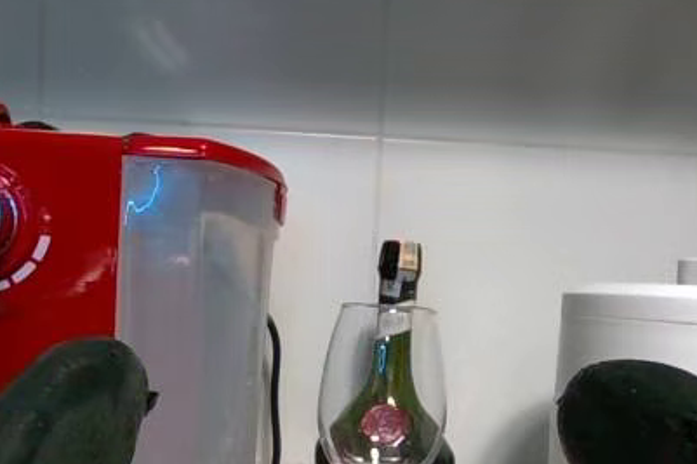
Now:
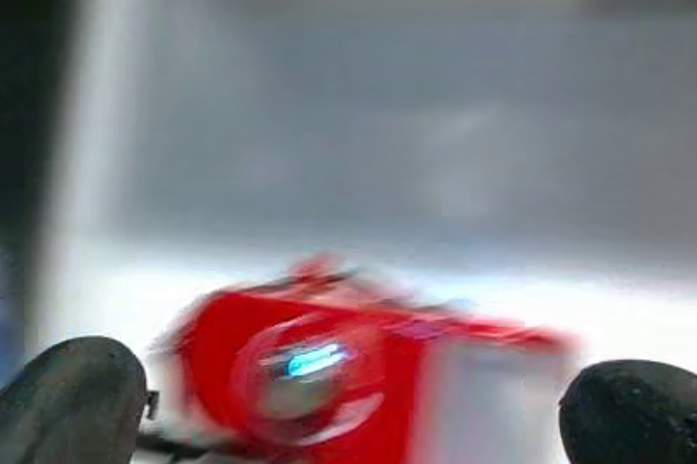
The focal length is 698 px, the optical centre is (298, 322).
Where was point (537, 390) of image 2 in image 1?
[249, 215]
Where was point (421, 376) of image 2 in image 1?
[121, 203]
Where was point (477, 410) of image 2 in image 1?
[186, 237]
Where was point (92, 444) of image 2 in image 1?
on the gripper
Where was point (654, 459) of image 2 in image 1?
on the gripper
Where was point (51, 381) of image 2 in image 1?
on the gripper
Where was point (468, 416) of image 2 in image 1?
[177, 243]
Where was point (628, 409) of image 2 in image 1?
on the gripper
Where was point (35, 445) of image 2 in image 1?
on the gripper
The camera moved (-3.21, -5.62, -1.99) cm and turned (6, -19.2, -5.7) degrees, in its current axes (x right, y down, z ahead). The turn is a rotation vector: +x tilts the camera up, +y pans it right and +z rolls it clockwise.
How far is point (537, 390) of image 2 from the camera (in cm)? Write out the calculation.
Same point in image 1: (249, 215)
Lens distortion: small
With the camera's turn undone = (249, 215) rotated by (-6, 19.2, 5.7) degrees = (494, 295)
Shift in y = 295 - 390 = -95 px
Pixels from centre = 295 - 322 = -27 px
Depth = (focal length * move down - pixels from centre * move ahead) / shift = (698 * (-5.62) - (-27) * (-1.99)) / (-95) = (-3922.76 - 53.73) / (-95) = -3976.49 / (-95) = 41.9 cm
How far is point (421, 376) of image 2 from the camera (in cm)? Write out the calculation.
Same point in image 1: (121, 203)
Lens distortion: small
With the camera's turn undone = (121, 203) rotated by (-6, 19.2, 5.7) degrees = (368, 275)
Shift in y = 275 - 376 = -101 px
Pixels from centre = 275 - 322 = -47 px
Depth = (focal length * move down - pixels from centre * move ahead) / shift = (698 * (-5.62) - (-47) * (-1.99)) / (-101) = (-3922.76 - 93.53) / (-101) = -4016.29 / (-101) = 39.8 cm
